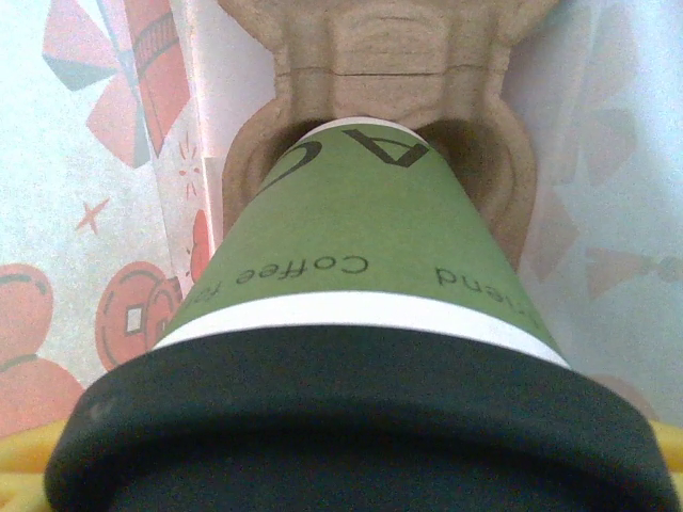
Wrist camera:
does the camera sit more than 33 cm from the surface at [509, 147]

no

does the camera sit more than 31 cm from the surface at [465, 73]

no

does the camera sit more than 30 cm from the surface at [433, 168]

no

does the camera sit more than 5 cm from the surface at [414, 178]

yes

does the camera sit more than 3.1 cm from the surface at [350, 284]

yes

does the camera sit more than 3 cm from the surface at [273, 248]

yes

